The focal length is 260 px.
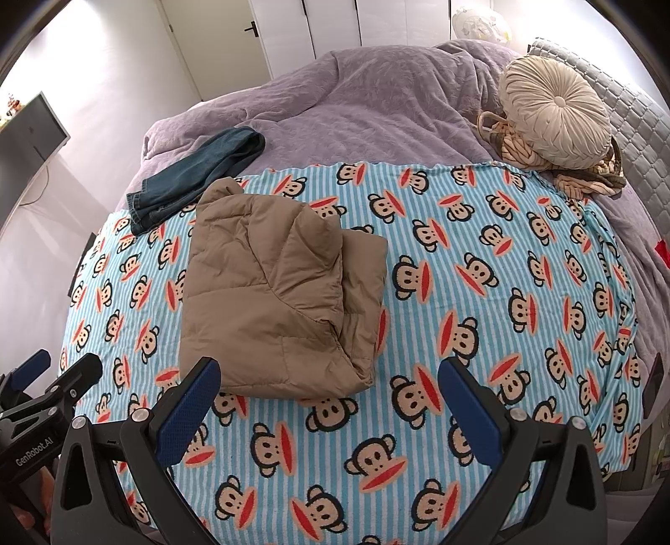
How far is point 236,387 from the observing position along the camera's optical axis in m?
0.26

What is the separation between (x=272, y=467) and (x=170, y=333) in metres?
0.29

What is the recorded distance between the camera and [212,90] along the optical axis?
6.354ft

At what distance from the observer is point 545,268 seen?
378mm

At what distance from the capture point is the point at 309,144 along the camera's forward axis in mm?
631

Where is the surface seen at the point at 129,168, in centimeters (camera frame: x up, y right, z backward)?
(82.5, -139.8, -126.0)

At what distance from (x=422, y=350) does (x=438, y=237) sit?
0.22 metres

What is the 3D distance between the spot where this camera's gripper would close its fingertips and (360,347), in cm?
17.1

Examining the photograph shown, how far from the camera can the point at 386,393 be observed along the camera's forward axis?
0.33m

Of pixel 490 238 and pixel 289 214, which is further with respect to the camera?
pixel 490 238

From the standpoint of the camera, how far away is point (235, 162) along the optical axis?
608 mm

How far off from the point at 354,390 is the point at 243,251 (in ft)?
0.72

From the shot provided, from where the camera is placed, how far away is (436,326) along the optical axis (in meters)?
0.36

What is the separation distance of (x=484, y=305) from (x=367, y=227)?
25.4cm

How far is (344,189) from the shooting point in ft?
1.73

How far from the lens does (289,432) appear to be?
12.31 inches

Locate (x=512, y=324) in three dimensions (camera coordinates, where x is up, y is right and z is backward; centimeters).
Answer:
(-6.3, 30.3, -34.1)

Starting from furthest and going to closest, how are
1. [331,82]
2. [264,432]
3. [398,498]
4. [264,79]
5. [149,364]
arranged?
[264,79]
[331,82]
[149,364]
[264,432]
[398,498]

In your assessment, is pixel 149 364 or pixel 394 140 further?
pixel 394 140

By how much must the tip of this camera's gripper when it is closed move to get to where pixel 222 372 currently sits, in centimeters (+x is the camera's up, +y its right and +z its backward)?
(-6.2, -12.2, -13.5)

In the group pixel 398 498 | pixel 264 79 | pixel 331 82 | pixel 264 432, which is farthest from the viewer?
pixel 264 79

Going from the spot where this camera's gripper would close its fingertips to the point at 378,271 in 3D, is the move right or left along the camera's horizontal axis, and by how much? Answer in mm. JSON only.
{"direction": "right", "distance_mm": 66}

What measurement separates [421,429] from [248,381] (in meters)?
0.24

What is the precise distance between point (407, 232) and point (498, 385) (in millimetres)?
313

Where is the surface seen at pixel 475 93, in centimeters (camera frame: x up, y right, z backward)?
(61.3, 47.1, -54.5)

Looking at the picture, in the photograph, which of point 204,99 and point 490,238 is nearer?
point 490,238

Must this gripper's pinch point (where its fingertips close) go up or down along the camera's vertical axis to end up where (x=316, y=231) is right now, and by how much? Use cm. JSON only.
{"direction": "up", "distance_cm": 10.3}
